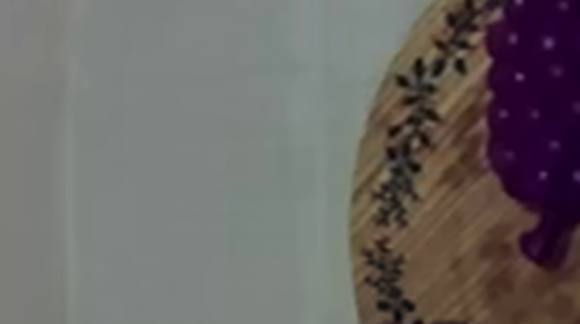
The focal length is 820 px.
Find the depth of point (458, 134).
roughly 37.7cm

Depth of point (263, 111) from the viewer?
roughly 45.5cm

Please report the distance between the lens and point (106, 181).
roughly 52.9cm

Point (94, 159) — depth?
roughly 53.7cm

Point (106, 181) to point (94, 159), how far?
roughly 1.9cm

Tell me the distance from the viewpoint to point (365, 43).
roughly 41.8cm

